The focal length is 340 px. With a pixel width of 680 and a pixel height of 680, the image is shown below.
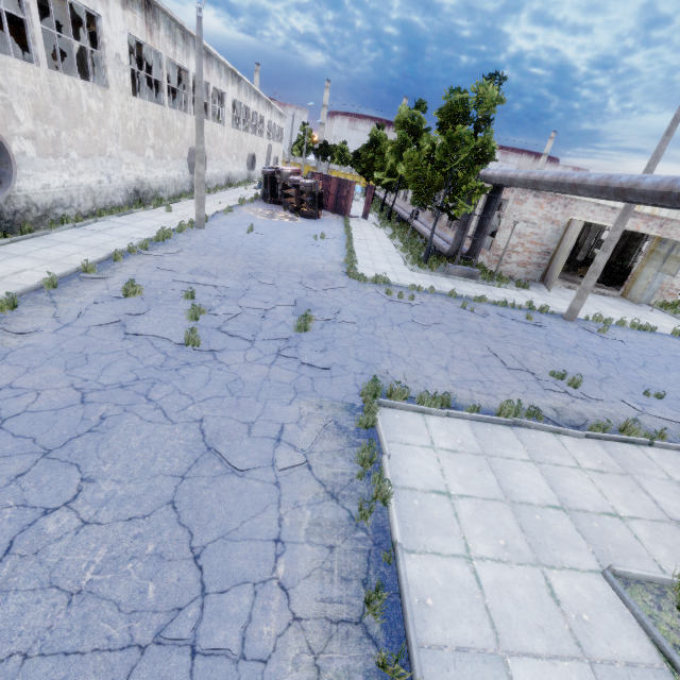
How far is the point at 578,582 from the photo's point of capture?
4.57 m

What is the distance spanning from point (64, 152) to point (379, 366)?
617 inches

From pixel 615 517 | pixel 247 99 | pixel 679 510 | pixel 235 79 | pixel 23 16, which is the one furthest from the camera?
pixel 247 99

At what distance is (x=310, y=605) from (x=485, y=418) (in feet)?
16.7

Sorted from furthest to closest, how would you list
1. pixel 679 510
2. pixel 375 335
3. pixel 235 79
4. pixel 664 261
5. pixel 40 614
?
1. pixel 235 79
2. pixel 664 261
3. pixel 375 335
4. pixel 679 510
5. pixel 40 614

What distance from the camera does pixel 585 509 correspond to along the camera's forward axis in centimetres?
573

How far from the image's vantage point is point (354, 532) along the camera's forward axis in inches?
182

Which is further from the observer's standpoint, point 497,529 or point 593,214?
point 593,214

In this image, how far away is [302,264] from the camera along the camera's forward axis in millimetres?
15555

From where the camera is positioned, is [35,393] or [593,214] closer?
[35,393]

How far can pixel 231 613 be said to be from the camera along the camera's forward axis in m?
3.55

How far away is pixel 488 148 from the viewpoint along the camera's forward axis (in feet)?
53.7

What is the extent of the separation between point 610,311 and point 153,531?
2220 cm

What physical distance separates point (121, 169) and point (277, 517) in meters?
20.2

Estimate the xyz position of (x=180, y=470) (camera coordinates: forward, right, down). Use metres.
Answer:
(4.98, -2.34, 1.91)

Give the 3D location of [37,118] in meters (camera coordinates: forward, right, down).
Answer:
(12.42, -11.04, -8.09)

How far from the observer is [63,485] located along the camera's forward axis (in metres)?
4.46

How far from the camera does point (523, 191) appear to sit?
19.0 meters

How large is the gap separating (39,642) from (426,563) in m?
4.10

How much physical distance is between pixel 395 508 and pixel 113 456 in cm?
419

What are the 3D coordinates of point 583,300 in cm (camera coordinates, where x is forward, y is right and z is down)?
(1471, 1055, -172)

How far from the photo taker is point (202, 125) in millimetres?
15781

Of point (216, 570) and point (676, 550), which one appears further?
point (676, 550)
